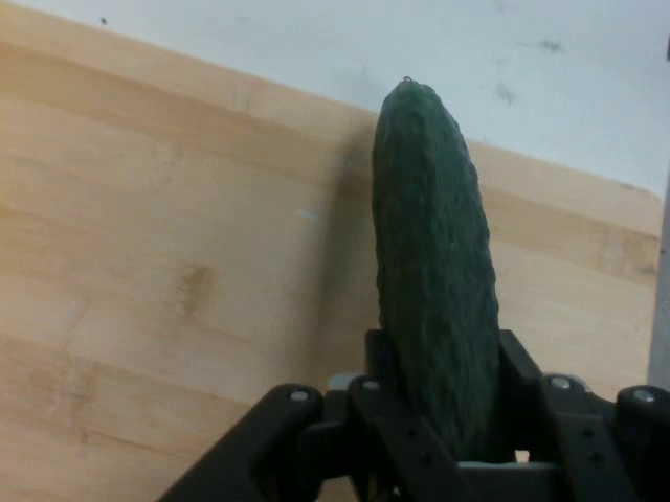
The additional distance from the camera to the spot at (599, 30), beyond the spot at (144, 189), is 6 centimeters.
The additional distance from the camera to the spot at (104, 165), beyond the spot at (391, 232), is 8 centimeters.
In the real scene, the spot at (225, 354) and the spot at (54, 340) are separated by 6 centimeters, point to point.
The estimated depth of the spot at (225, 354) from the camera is 23 centimeters.
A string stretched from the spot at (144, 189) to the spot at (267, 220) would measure 5 centimeters.
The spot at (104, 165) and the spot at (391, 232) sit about 13 centimeters from each other.
